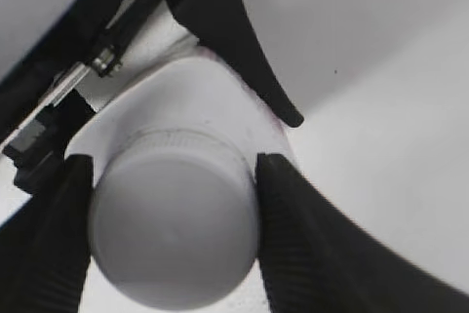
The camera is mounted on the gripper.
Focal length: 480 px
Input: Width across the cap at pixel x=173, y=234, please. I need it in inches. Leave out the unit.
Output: 1.5
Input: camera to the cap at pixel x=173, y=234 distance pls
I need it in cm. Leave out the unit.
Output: 10.6
